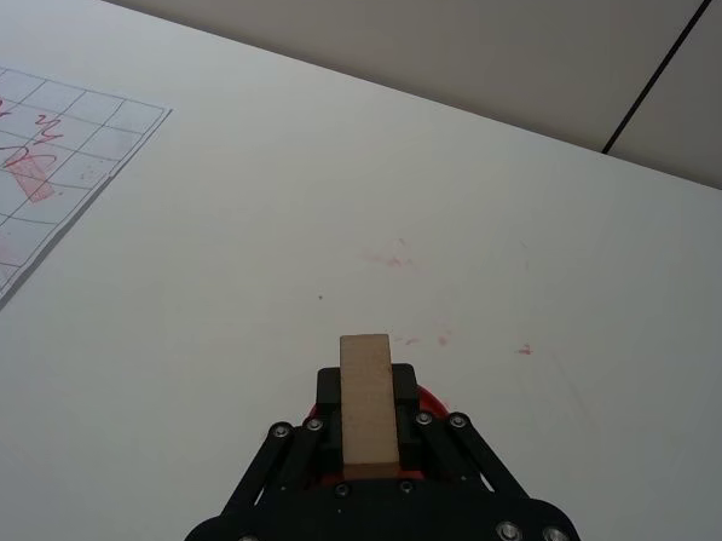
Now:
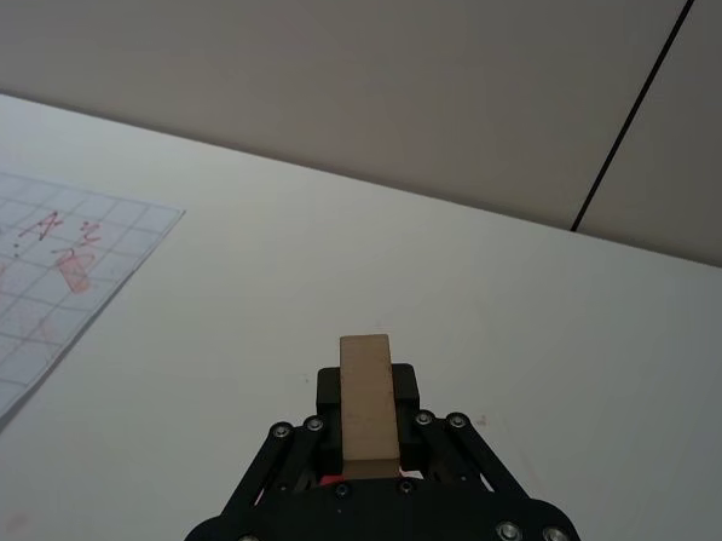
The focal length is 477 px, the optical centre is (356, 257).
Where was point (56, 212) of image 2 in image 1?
[0, 100]
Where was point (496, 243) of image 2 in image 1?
[535, 162]
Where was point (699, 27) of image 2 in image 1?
out of view
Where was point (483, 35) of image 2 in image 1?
out of view
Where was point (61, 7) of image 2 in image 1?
out of view
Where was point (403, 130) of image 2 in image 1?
[427, 26]
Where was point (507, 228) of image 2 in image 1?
[545, 146]
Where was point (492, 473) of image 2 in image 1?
on the gripper
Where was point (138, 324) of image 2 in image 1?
[119, 242]
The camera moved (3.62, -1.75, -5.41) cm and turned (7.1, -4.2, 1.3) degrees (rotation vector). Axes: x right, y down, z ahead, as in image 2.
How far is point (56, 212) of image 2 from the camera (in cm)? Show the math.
Match in image 1: (0, 100)
Lens distortion: small
Without the rotation = (0, 100) rotated by (-7.1, 4.2, -1.3) degrees = (59, 176)
Shift in y = 176 - 212 = -36 px
Pixels from centre = 176 - 257 = -81 px
Depth = (focal length · move down - pixels from centre · move ahead) / shift = (477 · (-1.75) - (-81) · (-5.41)) / (-36) = (-834.75 - 438.21) / (-36) = -1272.96 / (-36) = 35.4 cm
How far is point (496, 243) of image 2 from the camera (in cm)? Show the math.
Match in image 1: (535, 162)
Lens distortion: small
Without the rotation = (535, 162) rotated by (-7.1, 4.2, -1.3) degrees = (571, 216)
Shift in x = 571 - 496 = 75 px
Pixels from centre = 571 - 356 = 215 px
Depth = (focal length · move right - pixels from centre · move ahead) / shift = (477 · 3.62 - 215 · (-5.41)) / 75 = (1726.74 - (-1163.15)) / 75 = 2889.89 / 75 = 38.5 cm
